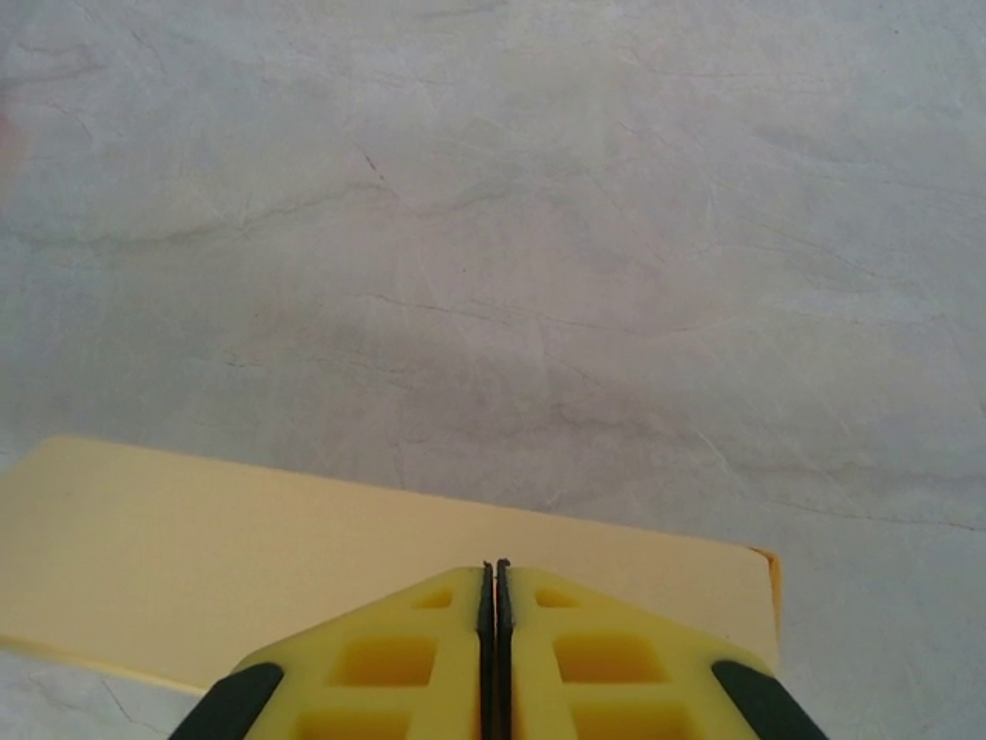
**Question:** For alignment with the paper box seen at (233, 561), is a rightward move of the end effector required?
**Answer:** Nope.

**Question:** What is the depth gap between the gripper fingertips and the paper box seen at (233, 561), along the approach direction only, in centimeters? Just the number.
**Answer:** 2.1

